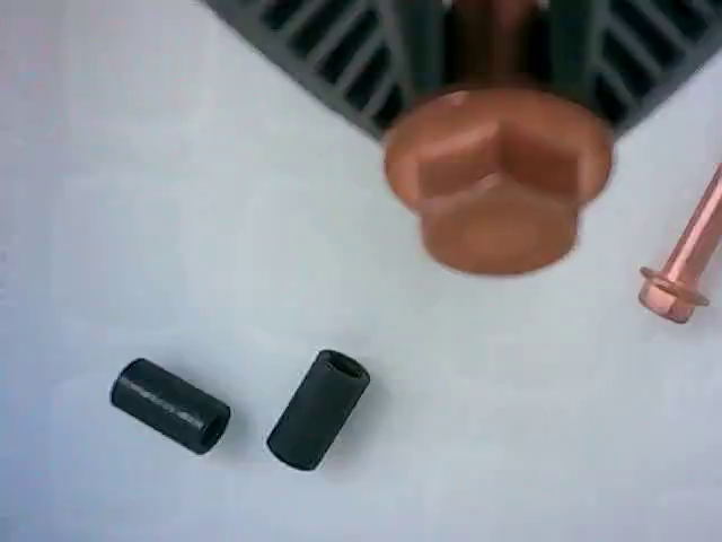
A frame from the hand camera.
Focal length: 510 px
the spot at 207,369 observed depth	30.2 centimeters
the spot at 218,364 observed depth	30.3 centimeters
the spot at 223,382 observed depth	30.2 centimeters
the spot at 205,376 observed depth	30.1 centimeters
